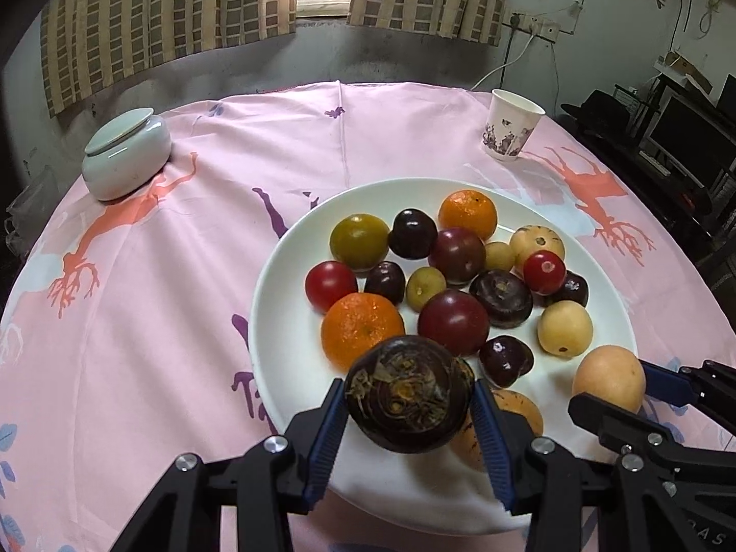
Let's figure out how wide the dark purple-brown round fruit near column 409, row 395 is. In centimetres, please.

About 4.5 cm.

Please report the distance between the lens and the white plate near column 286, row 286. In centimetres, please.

About 18.2 cm.

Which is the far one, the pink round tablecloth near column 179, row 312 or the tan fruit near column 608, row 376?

The pink round tablecloth.

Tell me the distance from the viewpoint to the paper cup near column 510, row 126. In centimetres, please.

About 32.6 cm.

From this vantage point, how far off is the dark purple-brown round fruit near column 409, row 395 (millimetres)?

About 102 mm.

